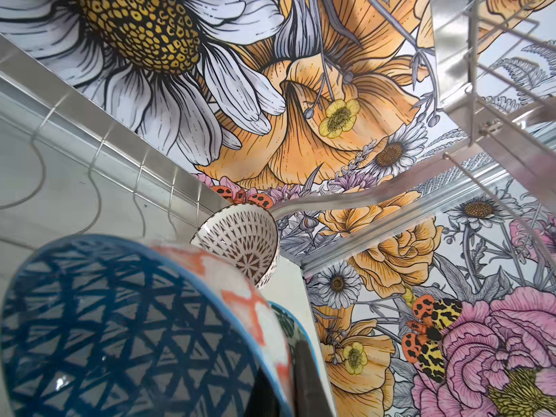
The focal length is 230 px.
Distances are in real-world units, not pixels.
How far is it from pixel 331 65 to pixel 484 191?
471mm

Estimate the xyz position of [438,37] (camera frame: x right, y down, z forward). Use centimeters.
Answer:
(13.3, -13.2, 19.6)

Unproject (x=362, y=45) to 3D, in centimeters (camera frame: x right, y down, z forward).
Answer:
(10.3, -18.6, 29.0)

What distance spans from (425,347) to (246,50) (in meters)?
0.584

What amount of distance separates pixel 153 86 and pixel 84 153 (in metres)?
0.111

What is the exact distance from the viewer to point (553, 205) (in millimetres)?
154

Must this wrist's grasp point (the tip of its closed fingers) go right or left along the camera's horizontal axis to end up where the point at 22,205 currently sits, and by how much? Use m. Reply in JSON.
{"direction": "left", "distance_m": 0.172}

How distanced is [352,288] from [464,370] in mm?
258

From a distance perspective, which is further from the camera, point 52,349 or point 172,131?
point 172,131

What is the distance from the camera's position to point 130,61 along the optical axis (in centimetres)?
26.0

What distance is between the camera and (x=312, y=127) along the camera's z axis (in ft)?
1.182

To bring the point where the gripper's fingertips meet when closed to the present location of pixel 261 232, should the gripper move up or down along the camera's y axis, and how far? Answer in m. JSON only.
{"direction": "up", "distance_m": 0.026}

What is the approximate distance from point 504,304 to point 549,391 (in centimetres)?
12.8

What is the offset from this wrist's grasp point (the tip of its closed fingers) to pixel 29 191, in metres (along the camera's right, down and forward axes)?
(-0.174, -0.066, 0.078)

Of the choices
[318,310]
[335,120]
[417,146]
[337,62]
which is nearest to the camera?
[337,62]

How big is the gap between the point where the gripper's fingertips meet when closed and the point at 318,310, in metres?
0.578

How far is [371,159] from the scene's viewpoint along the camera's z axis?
43.6cm

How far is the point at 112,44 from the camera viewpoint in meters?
0.248

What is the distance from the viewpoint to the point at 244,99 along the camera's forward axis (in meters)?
0.310

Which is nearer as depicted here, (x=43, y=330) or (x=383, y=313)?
(x=43, y=330)

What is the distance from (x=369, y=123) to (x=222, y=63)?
0.769 ft

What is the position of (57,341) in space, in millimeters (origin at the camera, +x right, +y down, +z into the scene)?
(-92, 52, 98)

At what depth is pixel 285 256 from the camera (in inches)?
23.95

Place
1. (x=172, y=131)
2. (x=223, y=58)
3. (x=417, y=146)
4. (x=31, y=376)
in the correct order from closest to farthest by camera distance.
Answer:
(x=31, y=376) → (x=223, y=58) → (x=172, y=131) → (x=417, y=146)

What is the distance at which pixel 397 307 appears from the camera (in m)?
0.518

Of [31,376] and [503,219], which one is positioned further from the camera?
[503,219]

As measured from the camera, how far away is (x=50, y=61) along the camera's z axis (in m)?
0.251
